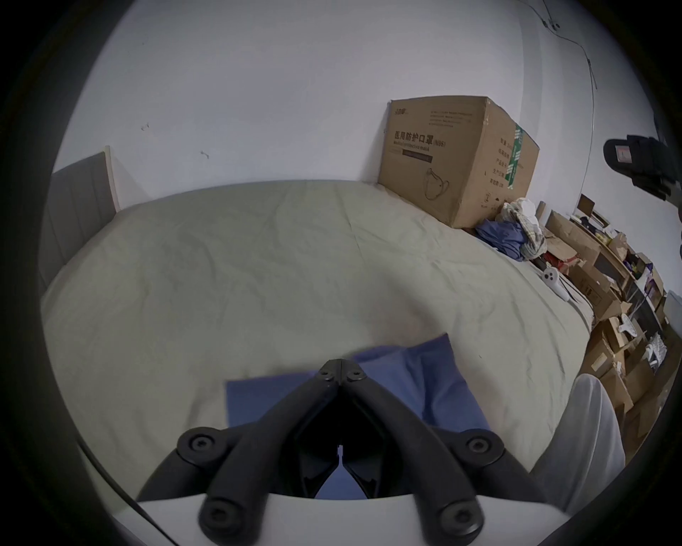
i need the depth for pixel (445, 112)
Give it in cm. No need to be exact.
53

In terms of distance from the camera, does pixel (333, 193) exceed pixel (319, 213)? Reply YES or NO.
YES

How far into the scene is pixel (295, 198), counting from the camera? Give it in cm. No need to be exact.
66

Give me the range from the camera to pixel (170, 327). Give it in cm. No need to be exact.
21

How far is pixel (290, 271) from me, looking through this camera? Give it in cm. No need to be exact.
34

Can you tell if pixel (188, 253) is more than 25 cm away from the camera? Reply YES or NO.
YES

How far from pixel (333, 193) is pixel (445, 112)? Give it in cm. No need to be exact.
56

